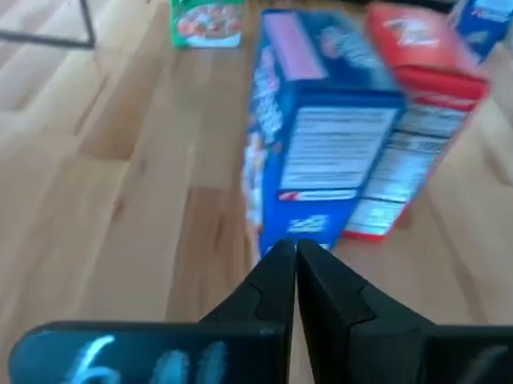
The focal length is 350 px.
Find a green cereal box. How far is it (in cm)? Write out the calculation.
Position in the image: (206, 20)
Edges: (170, 24), (242, 24)
Apparent size = 242 − 170 = 72 px
Physical size ≈ 7.3 cm
Distance from the camera = focal length × physical size ÷ apparent size = 350 × 7.3 ÷ 72 = 35.5 cm
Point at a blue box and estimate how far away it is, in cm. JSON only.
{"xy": [327, 97], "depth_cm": 11.9}
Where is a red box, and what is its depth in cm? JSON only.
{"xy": [428, 57], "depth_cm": 14.9}
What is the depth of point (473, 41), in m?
0.376
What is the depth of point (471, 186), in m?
0.285
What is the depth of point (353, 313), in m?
0.062
